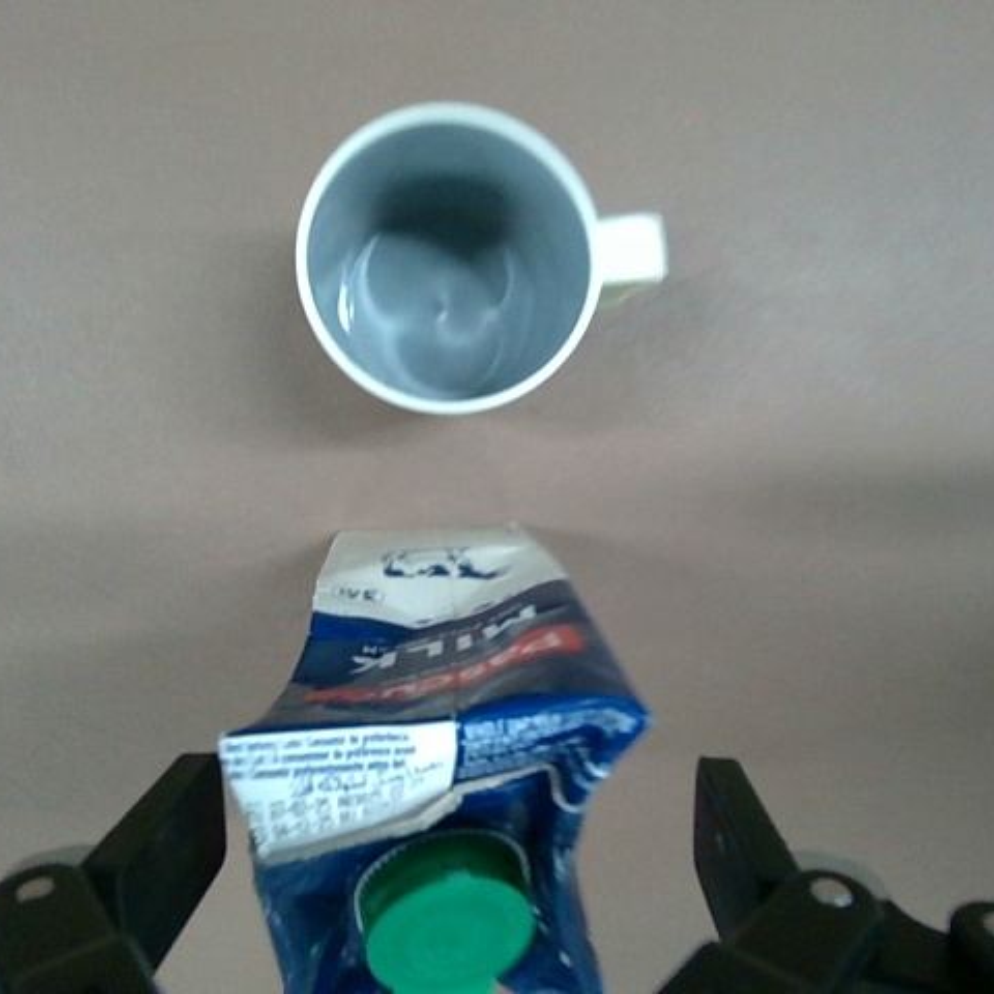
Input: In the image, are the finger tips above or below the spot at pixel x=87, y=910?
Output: above
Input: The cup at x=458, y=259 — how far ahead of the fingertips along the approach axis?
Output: around 15.0 centimeters
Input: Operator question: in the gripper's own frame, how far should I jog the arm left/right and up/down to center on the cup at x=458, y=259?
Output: left 0.9 centimeters; up 14.2 centimeters
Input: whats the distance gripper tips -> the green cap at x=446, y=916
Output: around 3.3 centimeters
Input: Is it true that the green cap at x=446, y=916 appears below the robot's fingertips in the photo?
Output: yes
